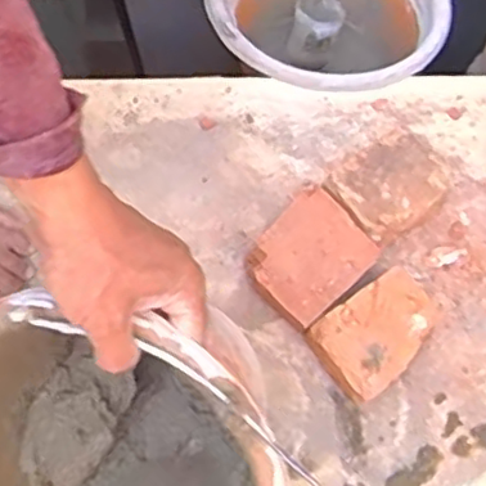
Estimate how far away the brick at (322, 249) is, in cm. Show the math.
Edges: (350, 215), (266, 299)
Physical size ≈ 10.7 cm
Size in pixels = √((350 - 266)² + (299 - 215)²) = 119 px
Focal length ≈ 790 px
Distance = focal length · physical size / size in pixels = 790 · 10.7 / 119 = 71.0 cm
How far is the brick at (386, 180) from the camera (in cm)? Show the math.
Edges: (350, 215), (429, 145)
Physical size ≈ 9.9 cm
Size in pixels = √((429 - 350)² + (215 - 145)²) = 106 px
Distance = focal length · physical size / size in pixels = 790 · 9.9 / 106 = 73.8 cm
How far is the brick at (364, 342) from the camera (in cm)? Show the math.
Edges: (329, 374), (426, 292)
Physical size ≈ 11.3 cm
Size in pixels = √((426 - 329)² + (374 - 292)²) = 127 px
Distance = focal length · physical size / size in pixels = 790 · 11.3 / 127 = 70.3 cm
